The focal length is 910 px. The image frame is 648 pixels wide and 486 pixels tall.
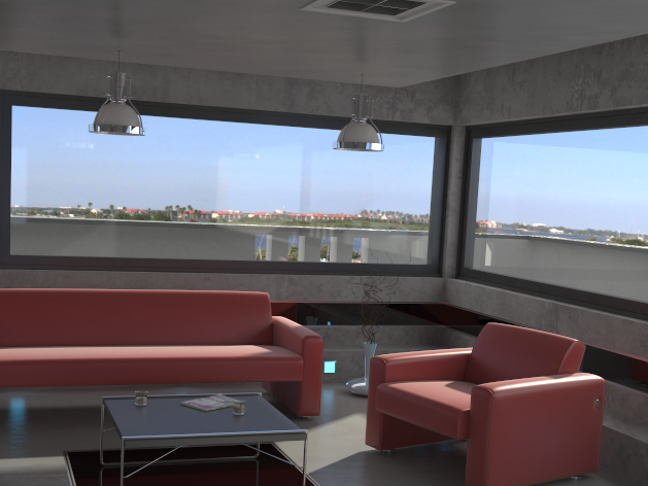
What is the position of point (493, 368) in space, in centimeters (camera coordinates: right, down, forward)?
(117, 86, 625)

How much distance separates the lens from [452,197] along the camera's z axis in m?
9.03

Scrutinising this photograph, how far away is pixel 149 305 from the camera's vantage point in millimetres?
7265

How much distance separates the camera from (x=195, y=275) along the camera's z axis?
323 inches

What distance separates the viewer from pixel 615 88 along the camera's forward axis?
671 centimetres

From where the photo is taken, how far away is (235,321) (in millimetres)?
7464

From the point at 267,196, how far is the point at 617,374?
3.58 m

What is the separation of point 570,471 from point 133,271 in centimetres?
420

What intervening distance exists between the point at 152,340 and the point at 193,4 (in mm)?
3327

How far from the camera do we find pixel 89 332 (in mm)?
7043

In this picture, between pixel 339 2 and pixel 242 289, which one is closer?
pixel 339 2

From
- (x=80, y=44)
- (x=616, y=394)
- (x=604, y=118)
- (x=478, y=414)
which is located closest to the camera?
(x=478, y=414)

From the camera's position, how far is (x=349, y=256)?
8862mm

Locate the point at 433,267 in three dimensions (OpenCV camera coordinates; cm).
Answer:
(109, 24, 911)

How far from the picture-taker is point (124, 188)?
8085 millimetres

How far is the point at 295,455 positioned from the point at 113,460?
118 centimetres

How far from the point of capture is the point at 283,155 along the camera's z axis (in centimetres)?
856

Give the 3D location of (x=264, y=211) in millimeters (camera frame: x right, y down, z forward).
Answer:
(-557, -291, 8539)

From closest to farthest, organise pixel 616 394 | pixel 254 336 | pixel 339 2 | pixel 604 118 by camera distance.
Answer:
pixel 339 2
pixel 616 394
pixel 604 118
pixel 254 336

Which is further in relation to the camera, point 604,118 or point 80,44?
point 604,118

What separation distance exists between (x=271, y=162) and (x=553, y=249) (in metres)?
2.68

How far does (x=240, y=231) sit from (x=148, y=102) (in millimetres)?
1417

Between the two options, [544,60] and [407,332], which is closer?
[544,60]
